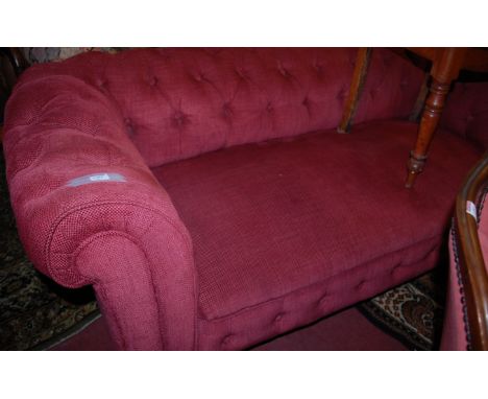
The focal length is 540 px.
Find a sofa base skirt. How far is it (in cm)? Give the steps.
Position in the image: (314, 300)
Opposite edges: (197, 346), (437, 252)
Apparent size = sqrt((437 - 197)**2 + (346 - 252)**2) = 258 px
True size ~ 82.0 cm
Distance = focal length * true size / apparent size = 540 * 82.0 / 258 = 171.6 cm
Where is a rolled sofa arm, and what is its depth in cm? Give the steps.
Position in the image: (98, 211)
Opposite edges: (23, 81), (175, 347)
Apparent size = sqrt((175 - 23)**2 + (347 - 81)**2) = 306 px
True size ~ 74.7 cm
Distance = focal length * true size / apparent size = 540 * 74.7 / 306 = 131.8 cm
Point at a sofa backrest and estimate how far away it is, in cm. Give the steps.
Position in the image: (236, 92)
Opposite edges: (20, 83), (417, 89)
Apparent size = sqrt((417 - 20)**2 + (89 - 83)**2) = 397 px
True size ~ 149.9 cm
Distance = focal length * true size / apparent size = 540 * 149.9 / 397 = 203.9 cm
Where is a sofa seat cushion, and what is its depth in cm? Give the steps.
Position in the image: (312, 212)
Opposite edges: (190, 234), (478, 156)
Apparent size = sqrt((478 - 190)**2 + (234 - 156)**2) = 298 px
True size ~ 98.5 cm
Distance = focal length * true size / apparent size = 540 * 98.5 / 298 = 178.5 cm
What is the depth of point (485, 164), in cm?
113.2
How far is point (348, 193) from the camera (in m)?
1.818
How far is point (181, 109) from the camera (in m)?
1.956
